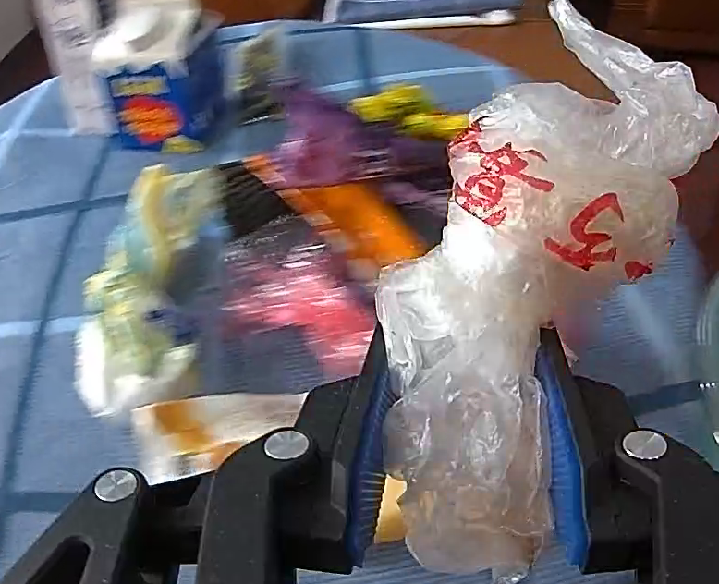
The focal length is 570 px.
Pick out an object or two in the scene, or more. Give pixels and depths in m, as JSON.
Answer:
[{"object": "round table", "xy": [0, 292], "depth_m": 0.305}]

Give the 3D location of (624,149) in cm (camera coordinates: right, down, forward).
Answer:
(5.9, -3.1, 11.6)

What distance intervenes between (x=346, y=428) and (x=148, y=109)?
0.353 m

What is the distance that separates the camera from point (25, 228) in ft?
1.129

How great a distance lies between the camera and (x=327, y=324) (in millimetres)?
236

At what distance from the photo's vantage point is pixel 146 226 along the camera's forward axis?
10.83 inches

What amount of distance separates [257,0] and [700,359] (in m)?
1.086

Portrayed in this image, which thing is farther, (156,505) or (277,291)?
(277,291)

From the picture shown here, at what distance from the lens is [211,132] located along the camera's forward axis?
40.6 centimetres

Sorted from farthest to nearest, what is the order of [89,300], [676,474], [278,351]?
[89,300] > [278,351] > [676,474]

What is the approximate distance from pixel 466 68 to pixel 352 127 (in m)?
0.213

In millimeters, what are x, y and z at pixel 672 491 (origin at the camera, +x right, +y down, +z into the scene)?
(39, 28, 64)

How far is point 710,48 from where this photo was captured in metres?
1.678

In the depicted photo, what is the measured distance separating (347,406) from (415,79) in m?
0.388

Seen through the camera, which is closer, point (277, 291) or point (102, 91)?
point (277, 291)

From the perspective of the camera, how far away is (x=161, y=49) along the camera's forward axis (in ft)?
1.117

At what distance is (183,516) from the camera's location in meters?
0.076

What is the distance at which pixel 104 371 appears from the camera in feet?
0.797
